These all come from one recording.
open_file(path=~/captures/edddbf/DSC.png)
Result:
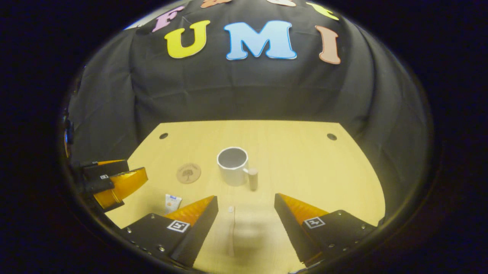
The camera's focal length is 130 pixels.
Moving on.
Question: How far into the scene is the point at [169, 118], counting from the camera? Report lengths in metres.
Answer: 0.780 m

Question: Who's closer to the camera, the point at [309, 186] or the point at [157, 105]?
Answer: The point at [309, 186]

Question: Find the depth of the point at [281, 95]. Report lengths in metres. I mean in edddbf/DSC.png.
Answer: 0.563 m

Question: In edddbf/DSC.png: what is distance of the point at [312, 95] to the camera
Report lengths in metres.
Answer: 0.530 m

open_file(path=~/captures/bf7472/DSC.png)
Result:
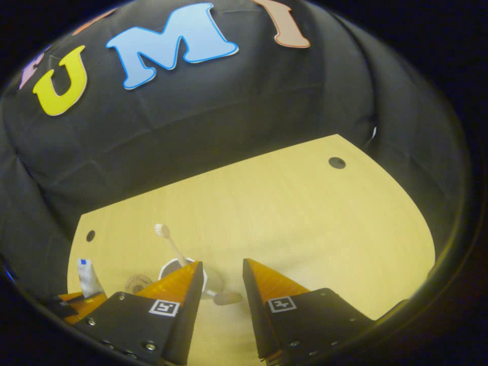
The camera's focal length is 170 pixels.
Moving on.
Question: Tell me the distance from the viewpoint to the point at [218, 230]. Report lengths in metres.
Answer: 0.336 m

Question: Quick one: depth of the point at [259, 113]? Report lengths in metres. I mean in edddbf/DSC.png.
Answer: 0.657 m

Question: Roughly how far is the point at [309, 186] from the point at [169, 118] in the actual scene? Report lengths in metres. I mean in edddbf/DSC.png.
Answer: 0.934 m

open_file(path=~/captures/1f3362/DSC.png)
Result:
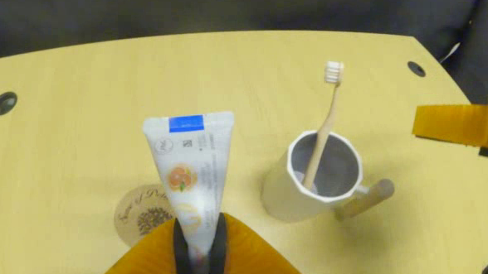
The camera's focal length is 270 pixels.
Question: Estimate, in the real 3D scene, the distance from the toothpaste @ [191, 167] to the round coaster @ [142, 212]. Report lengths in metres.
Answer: 0.210 m

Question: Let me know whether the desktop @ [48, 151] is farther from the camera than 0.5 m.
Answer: No

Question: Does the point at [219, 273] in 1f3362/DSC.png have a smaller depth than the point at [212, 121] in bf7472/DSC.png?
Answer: Yes

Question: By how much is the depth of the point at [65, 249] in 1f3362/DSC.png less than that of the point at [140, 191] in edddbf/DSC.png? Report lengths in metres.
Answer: 0.066 m

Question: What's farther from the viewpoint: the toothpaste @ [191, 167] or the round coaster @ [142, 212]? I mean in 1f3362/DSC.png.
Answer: The round coaster

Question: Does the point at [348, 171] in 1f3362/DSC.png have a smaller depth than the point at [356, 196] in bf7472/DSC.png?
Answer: Yes

